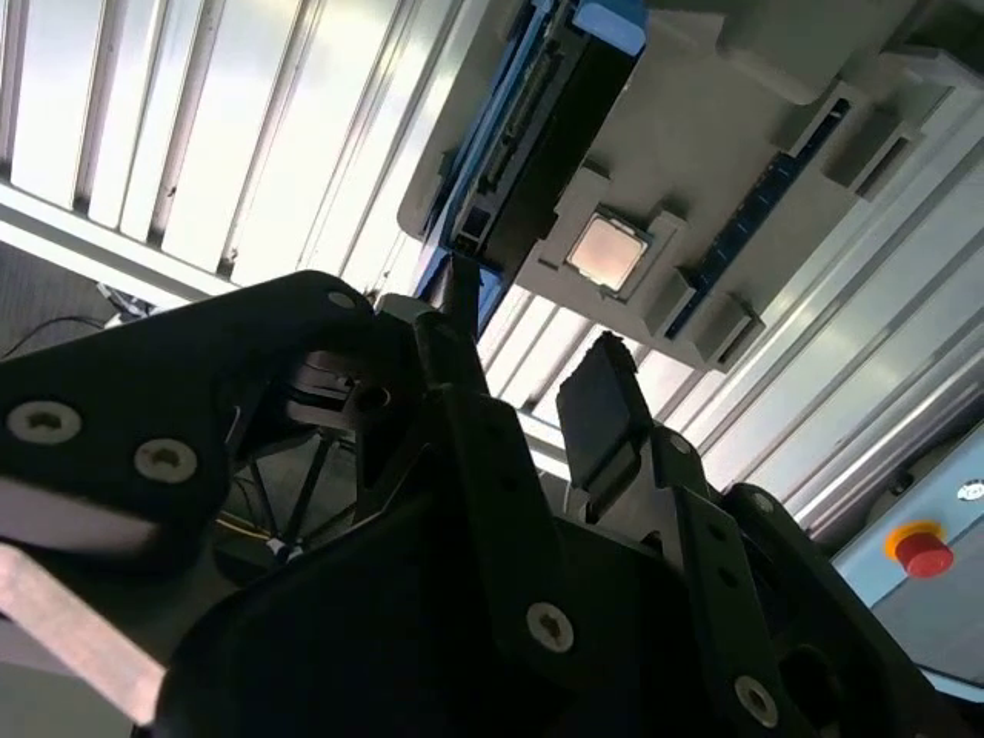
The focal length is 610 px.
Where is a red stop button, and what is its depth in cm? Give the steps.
Location: (924, 554)
Opposite edges: (912, 534), (937, 574)
Size in the image = √((937 - 912)² + (574 - 534)²) = 47 px
True size ≈ 2.9 cm
Depth = focal length × true size / size in the image = 610 × 2.9 / 47 = 37.6 cm
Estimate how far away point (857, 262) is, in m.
0.338
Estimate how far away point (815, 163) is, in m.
0.299
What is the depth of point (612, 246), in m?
0.317
